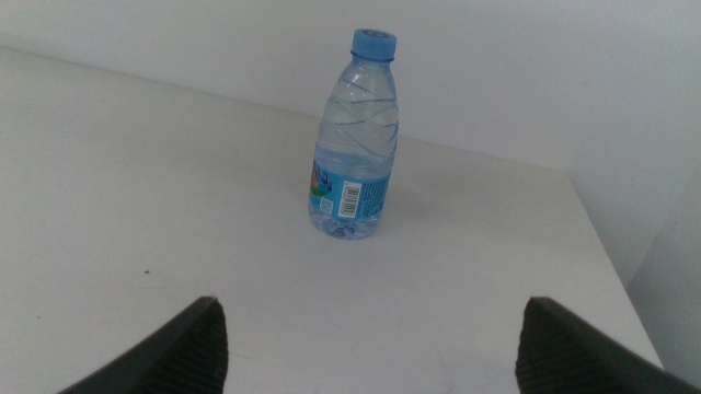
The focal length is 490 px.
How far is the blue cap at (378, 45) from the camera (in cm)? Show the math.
Physical size ≈ 3.1 cm
Endpoints: (352, 41), (395, 48)
Apparent size = √((395 − 352)² + (48 − 41)²) = 44 px
Distance from the camera = focal length × physical size / apparent size = 490 × 3.1 / 44 = 34.5 cm
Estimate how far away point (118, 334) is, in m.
0.293
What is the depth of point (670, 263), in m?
0.611
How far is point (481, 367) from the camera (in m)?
0.319
